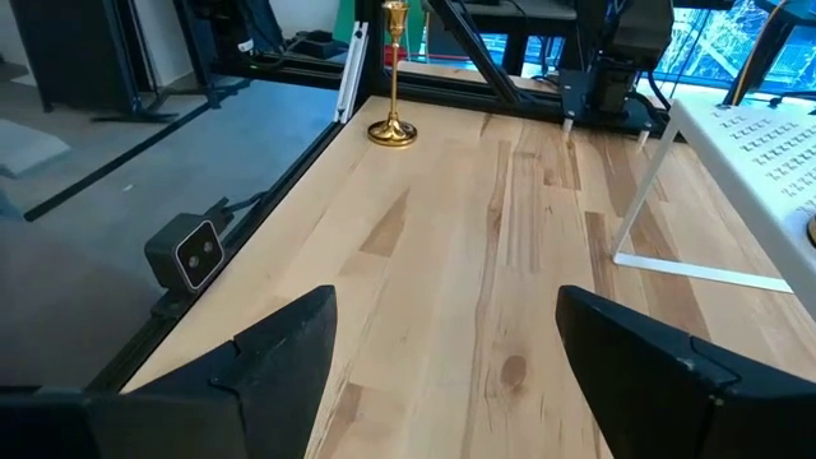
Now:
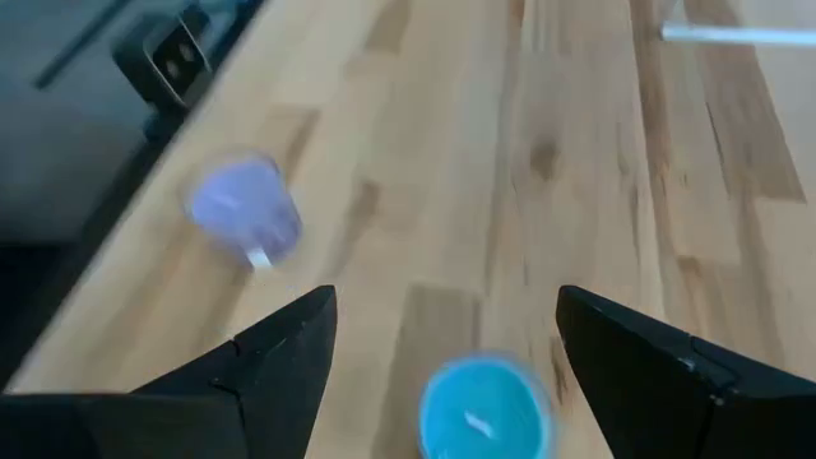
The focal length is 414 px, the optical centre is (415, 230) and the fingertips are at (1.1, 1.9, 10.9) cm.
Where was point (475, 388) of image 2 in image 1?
out of view
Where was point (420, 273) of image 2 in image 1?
out of view
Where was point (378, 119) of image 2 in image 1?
[367, 320]
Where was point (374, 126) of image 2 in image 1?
[363, 327]
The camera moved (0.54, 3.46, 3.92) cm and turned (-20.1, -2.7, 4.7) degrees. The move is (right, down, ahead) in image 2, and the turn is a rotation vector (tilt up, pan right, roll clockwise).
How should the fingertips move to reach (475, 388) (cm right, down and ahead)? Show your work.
In image 1: out of view, so can't triangulate
Estimated depth ≈ 16.1 cm
Right of the camera = (x − centre x) × depth / focal length = (475 − 415) × 16.1 / 414 = 2.3 cm
Down from the camera = (y − centre y) × depth / focal length = (388 − 230) × 16.1 / 414 = 6.1 cm
Offset = (right, down, depth) − fingertips = (2.3, 6.1, 16.1) − (1.1, 1.9, 10.9) = (1.2, 4.2, 5.2) cm
Would closing now pinch that exact spot? no
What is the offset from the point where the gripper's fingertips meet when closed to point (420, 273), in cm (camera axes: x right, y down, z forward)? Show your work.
In image 1: out of view, so can't triangulate
Estimated depth ≈ 22.7 cm
Right of the camera = (x − centre x) × depth / focal length = (420 − 415) × 22.7 / 414 = 0.3 cm
Down from the camera = (y − centre y) × depth / focal length = (273 − 230) × 22.7 / 414 = 2.4 cm
Offset = (right, down, depth) − fingertips = (0.3, 2.4, 22.7) − (1.1, 1.9, 10.9) = (-0.8, 0.5, 11.8) cm
Would closing now pinch that exact spot? no
